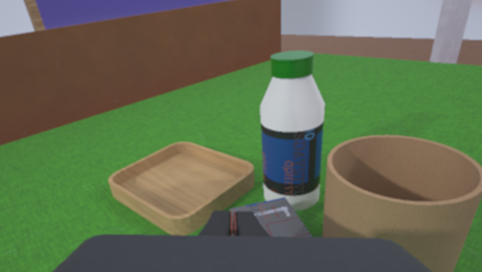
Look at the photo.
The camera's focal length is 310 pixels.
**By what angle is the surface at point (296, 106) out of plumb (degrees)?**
Around 25°

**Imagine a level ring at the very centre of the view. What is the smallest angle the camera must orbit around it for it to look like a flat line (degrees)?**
Around 24°

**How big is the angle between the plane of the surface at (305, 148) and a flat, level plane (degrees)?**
Around 90°

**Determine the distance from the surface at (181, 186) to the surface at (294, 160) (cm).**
Around 11.8 cm

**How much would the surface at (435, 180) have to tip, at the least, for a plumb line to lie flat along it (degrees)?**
Around 0°

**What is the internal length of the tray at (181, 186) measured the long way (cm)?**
Around 10.9 cm

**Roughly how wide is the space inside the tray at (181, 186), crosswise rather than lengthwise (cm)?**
Around 9.7 cm

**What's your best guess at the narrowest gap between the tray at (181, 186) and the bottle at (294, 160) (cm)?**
Around 1.2 cm

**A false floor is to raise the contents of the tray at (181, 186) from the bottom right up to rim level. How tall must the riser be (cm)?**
Around 1.3 cm

